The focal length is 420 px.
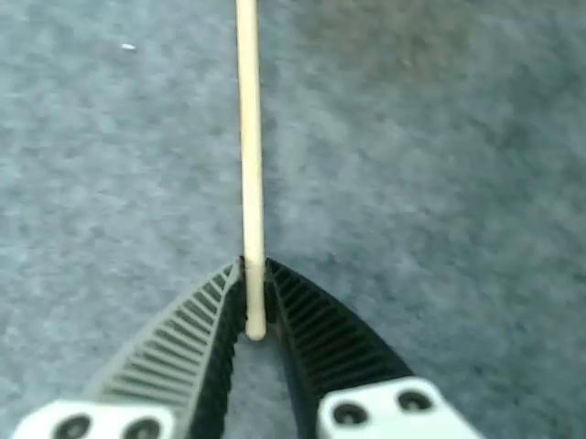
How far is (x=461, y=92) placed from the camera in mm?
115

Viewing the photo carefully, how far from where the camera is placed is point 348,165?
119mm

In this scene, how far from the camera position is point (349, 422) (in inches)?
2.86

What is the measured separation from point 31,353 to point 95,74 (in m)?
0.089

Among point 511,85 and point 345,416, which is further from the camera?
point 511,85

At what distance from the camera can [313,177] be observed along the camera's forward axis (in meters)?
0.120

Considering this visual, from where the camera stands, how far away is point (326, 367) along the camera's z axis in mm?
85

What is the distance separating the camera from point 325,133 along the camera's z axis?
0.387ft

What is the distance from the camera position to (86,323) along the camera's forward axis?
13.0 centimetres

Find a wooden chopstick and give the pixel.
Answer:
(249, 137)

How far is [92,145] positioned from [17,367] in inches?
2.96

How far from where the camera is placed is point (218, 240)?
126mm

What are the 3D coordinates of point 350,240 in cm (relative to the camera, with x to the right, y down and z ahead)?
(1.9, 0.8, 12.1)

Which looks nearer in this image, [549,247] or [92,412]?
[92,412]

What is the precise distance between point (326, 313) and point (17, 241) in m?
0.096

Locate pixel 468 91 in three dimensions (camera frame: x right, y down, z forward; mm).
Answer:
(50, -34, 115)

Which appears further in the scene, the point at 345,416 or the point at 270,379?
the point at 270,379
